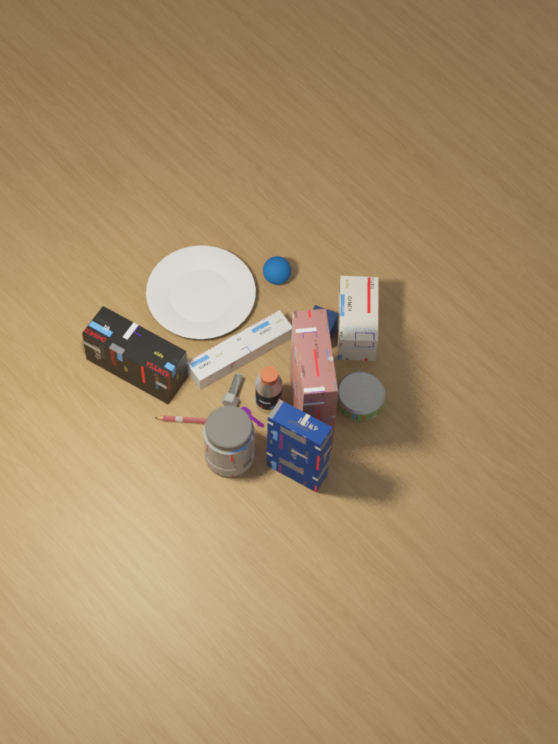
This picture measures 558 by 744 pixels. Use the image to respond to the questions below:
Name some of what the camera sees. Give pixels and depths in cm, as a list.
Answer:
- can (360,396): 277.9 cm
- box (358,318): 281.1 cm

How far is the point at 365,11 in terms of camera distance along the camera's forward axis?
323.9 centimetres

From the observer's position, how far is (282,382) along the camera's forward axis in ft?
9.014

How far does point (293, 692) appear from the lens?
2.561 m

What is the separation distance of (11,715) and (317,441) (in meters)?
0.648

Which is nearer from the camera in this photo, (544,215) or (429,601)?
(429,601)

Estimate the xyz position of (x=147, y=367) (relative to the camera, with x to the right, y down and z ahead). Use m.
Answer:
(-0.223, -0.008, 2.731)

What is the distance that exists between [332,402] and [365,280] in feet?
1.074

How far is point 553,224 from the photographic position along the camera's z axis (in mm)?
3000

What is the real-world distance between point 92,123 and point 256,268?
456mm

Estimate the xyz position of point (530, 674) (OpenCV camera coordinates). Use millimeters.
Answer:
(403, 486, 2582)

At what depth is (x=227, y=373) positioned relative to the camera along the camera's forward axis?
9.289 ft

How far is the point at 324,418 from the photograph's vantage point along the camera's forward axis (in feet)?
8.712

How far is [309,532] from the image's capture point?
2.694 m

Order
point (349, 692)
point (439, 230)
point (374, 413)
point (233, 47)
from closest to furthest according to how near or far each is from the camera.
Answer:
point (349, 692) < point (374, 413) < point (439, 230) < point (233, 47)

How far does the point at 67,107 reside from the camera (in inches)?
122.46

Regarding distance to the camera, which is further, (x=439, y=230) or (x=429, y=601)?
(x=439, y=230)

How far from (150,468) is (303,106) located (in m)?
0.821
